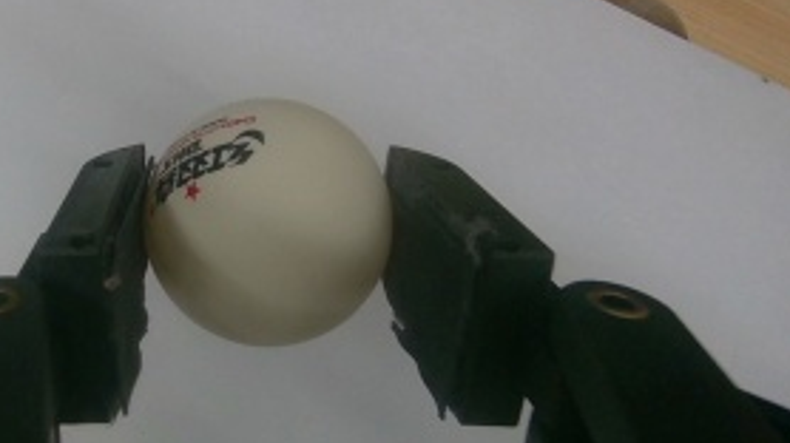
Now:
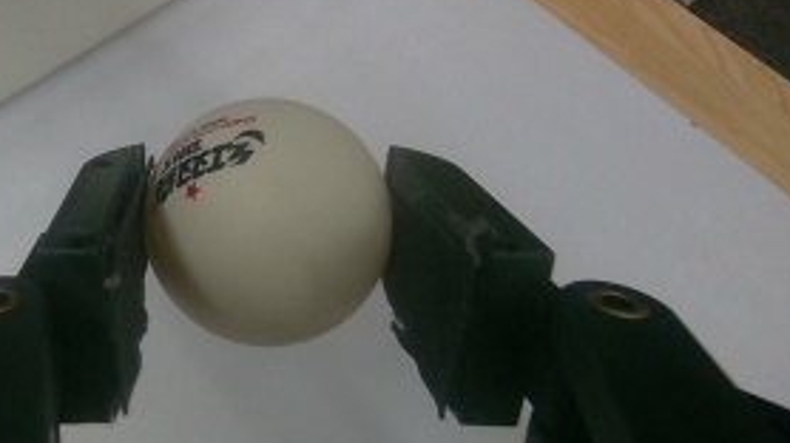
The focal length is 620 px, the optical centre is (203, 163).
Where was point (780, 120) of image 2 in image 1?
out of view
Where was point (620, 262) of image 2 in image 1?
[295, 30]
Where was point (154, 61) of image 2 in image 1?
out of view
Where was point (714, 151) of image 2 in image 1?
out of view
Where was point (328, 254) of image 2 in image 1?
moved
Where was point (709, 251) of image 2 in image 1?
out of view
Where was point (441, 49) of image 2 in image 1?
out of view
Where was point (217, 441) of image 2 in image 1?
out of view
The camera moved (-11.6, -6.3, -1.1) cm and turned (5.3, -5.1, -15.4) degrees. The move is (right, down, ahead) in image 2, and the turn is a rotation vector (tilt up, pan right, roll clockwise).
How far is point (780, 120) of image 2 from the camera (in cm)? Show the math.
In image 1: out of view, so can't triangulate
Depth ~ 34.6 cm
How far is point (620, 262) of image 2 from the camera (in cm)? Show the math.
In image 1: (295, 30)
Lens distortion: small
Corrected for the turn = (295, 30) rotated by (-5.3, 5.1, 15.4) degrees = (375, 123)
Parallax in x = 375 - 620 = -245 px
Pixels from centre = 375 - 203 = 172 px
Depth = (focal length * move right - pixels from centre * move ahead) / parallax = (620 * (-11.6) - 172 * (-1.1)) / (-245) = (-7192 - (-189.2)) / (-245) = -7002.8 / (-245) = 28.6 cm
